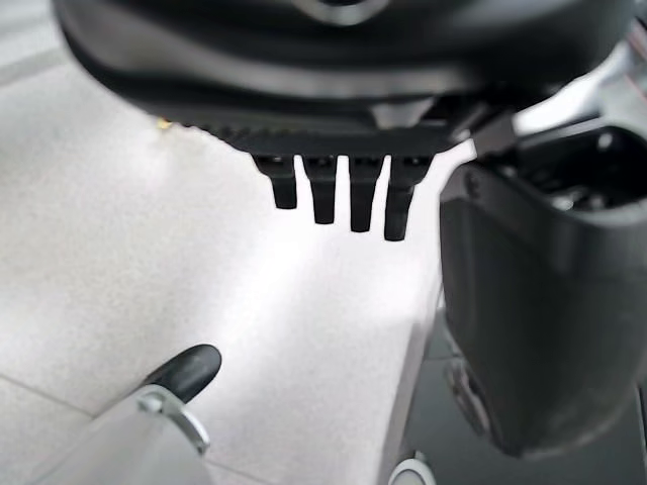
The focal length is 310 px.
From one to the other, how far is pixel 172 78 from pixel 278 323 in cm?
52.7

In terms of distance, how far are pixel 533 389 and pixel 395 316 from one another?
613 millimetres

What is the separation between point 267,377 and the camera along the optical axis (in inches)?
20.28

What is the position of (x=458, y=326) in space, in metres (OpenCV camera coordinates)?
(0.031, 0.019, 0.079)

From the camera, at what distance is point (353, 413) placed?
1.824 feet

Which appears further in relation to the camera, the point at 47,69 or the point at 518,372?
the point at 47,69

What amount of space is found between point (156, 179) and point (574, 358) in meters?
0.613

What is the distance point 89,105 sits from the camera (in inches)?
20.49

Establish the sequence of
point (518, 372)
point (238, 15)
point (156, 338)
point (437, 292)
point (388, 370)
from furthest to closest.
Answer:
1. point (437, 292)
2. point (388, 370)
3. point (156, 338)
4. point (518, 372)
5. point (238, 15)

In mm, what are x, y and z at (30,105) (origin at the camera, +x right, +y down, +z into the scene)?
(-487, -233, 481)

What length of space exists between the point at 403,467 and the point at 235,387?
0.989 feet

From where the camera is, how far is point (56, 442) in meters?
0.384

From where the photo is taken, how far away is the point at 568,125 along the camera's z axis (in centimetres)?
5.2

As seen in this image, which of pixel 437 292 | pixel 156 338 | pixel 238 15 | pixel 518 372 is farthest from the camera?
pixel 437 292

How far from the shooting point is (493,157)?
0.192 feet

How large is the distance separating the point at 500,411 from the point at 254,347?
497 mm

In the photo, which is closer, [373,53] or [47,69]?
[373,53]

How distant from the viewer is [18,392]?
0.383 m

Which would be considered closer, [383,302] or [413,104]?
[413,104]

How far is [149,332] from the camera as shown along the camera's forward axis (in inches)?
18.28

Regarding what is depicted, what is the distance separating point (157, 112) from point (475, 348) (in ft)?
0.290

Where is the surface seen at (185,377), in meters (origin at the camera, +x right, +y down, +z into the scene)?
(-0.225, 0.183, 0.453)

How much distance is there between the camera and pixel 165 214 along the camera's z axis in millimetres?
523
